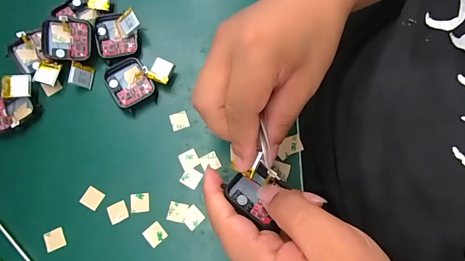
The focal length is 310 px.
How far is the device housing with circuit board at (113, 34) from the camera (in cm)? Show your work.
Edges: (116, 13), (116, 58)
Actual size ≈ 4.2 cm
Size in pixels = 58 − 13 = 45 px
Depth = focal length × actual size ÷ size in pixels = 310 × 4.2 ÷ 45 = 28.9 cm
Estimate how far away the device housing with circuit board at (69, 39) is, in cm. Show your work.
Edges: (41, 38), (92, 38)
Actual size ≈ 4.6 cm
Size in pixels = 92 − 41 = 51 px
Depth = focal length × actual size ÷ size in pixels = 310 × 4.6 ÷ 51 = 28.0 cm
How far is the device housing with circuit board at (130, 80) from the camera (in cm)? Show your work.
Edges: (117, 63), (139, 102)
Actual size ≈ 4.1 cm
Size in pixels = √((139 − 117)² + (102 − 63)²) = 45 px
Depth = focal length × actual size ÷ size in pixels = 310 × 4.1 ÷ 45 = 28.2 cm
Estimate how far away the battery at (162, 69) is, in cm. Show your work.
Edges: (146, 72), (168, 81)
Actual size ≈ 2.1 cm
Size in pixels = √((168 − 146)² + (81 − 72)²) = 24 px
Depth = focal length × actual size ÷ size in pixels = 310 × 2.1 ÷ 24 = 27.1 cm
